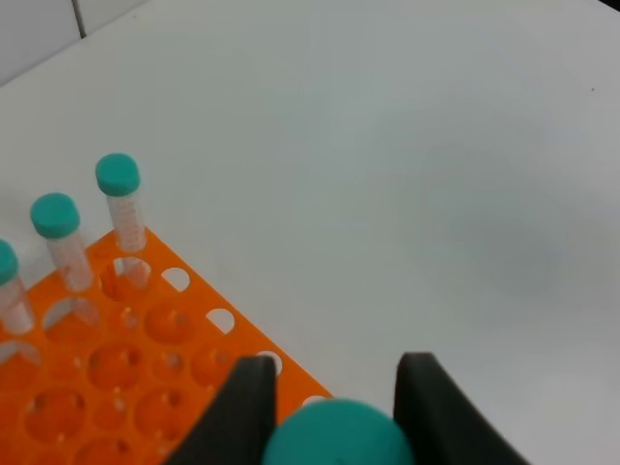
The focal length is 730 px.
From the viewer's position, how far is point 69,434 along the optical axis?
1.181 feet

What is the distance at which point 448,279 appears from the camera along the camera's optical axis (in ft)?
1.549

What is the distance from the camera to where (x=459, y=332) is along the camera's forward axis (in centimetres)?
45.1

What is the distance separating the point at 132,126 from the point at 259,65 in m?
0.110

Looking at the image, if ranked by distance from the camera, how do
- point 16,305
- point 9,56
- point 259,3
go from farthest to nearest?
1. point 259,3
2. point 9,56
3. point 16,305

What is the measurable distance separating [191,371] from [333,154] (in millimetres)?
208

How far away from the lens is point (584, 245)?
0.497 m

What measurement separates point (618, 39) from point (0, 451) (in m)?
0.554

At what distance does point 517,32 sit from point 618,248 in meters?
0.218

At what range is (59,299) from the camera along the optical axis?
37.9 centimetres

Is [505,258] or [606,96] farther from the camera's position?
[606,96]

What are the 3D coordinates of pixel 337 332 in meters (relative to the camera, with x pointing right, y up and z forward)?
(0.017, -0.060, 0.445)

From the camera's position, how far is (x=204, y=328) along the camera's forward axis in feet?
1.276

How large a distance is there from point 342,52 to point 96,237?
245mm

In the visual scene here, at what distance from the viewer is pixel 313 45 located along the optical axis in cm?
58.7

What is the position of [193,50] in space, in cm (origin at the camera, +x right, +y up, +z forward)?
(-9.1, 14.2, 57.3)

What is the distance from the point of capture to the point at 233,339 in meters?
0.385

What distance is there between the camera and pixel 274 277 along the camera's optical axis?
0.463 meters

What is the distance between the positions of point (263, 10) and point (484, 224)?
26.0cm

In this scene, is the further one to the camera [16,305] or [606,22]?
[606,22]

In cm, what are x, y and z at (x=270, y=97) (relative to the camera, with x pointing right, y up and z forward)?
(-3.0, 10.1, 55.1)

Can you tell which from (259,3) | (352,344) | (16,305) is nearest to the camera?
(16,305)

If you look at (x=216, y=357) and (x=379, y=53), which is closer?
(x=216, y=357)
